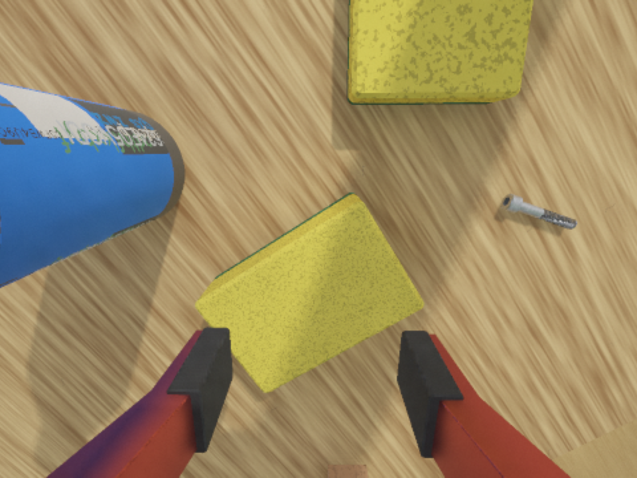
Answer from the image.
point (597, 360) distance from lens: 8.3 inches.
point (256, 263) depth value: 6.1 inches.
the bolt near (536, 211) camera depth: 7.0 inches.
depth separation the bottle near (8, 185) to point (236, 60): 3.5 inches.
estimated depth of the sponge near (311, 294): 6.2 inches.
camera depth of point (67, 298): 7.7 inches.
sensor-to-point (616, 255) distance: 7.6 inches.
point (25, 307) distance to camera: 7.8 inches.
